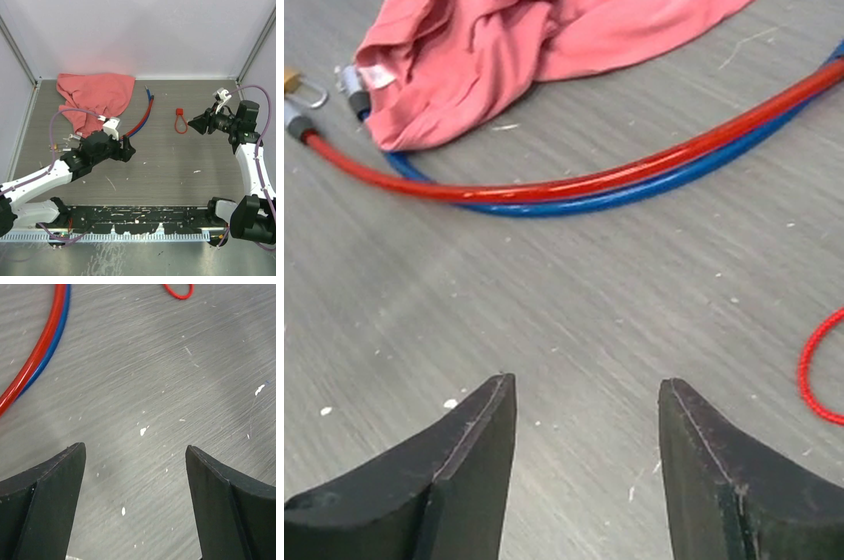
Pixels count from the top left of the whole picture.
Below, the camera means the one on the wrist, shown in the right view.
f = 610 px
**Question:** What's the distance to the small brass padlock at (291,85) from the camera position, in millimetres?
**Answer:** Around 652 millimetres.

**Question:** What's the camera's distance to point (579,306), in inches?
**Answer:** It's about 16.6 inches away.

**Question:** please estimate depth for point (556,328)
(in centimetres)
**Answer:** That's 42.0 centimetres.

